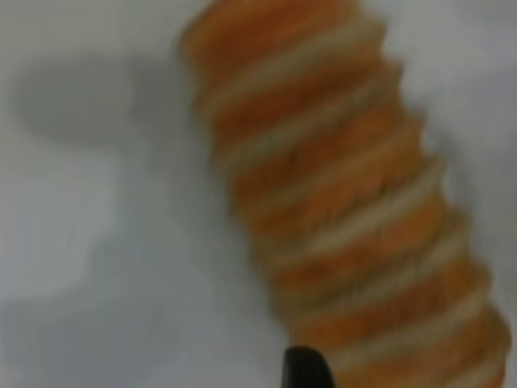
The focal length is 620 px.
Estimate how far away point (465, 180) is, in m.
0.221
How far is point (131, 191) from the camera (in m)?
0.215
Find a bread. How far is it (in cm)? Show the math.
Position in the image: (345, 213)
Opposite edges: (250, 252), (442, 168)
Size in the image = sqrt((442 - 250)^2 + (252 - 168)^2) = 210 px
Real size ≈ 6.2 cm
Distance = focal length * real size / size in the image = 620 * 6.2 / 210 = 18.3 cm
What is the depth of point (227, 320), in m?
0.222
